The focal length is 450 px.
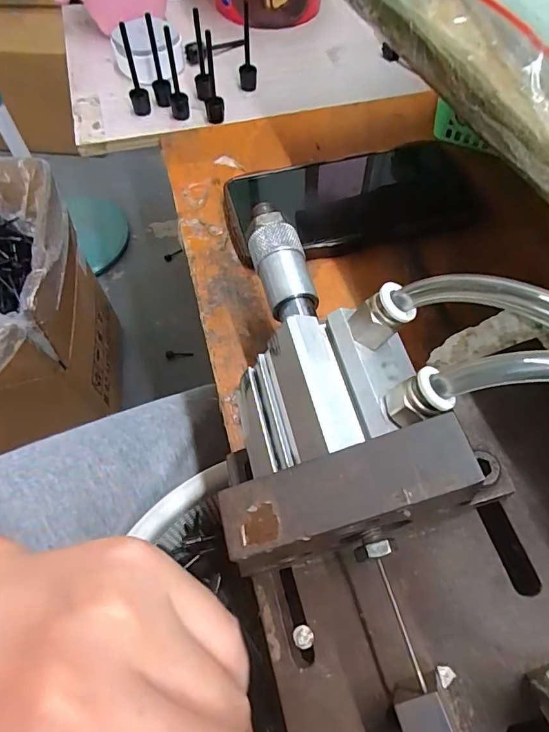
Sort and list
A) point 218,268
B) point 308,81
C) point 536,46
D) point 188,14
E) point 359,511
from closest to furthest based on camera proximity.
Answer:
point 359,511, point 536,46, point 218,268, point 308,81, point 188,14

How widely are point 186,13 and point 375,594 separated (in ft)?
1.837

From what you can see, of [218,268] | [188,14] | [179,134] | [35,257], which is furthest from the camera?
[35,257]

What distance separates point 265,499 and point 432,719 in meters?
0.078

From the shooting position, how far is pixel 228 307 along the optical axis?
0.274 meters

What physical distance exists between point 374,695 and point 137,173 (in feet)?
4.849

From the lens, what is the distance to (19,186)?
0.754m

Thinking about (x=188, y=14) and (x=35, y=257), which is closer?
(x=188, y=14)

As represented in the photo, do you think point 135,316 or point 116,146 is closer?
point 116,146

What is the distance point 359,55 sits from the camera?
42.5 centimetres

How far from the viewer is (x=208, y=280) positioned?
284 millimetres

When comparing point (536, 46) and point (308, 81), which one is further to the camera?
point (308, 81)

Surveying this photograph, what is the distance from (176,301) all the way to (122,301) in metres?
0.139

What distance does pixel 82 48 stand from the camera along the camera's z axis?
0.430 meters

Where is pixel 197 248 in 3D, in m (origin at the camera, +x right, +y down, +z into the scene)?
(-0.051, -0.077, 0.297)

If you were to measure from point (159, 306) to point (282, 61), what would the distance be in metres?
0.822

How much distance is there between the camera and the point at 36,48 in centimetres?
111.6

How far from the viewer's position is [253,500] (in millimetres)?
126

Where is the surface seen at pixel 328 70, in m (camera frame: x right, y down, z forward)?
(0.050, -0.274, 0.416)

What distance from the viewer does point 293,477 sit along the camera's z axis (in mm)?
127

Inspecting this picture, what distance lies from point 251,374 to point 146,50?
33.7 cm

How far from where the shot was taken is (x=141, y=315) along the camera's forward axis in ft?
3.727

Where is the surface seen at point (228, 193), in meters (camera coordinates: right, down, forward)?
(-0.032, -0.118, 0.310)
